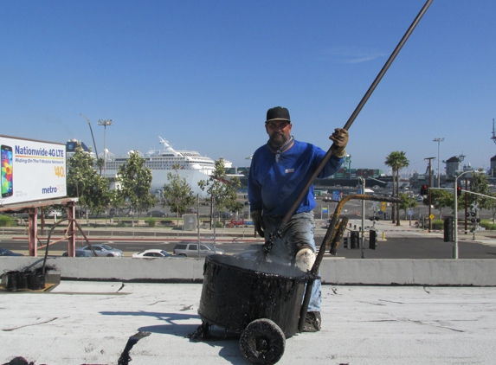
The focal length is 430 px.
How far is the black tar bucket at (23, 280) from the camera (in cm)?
522.3
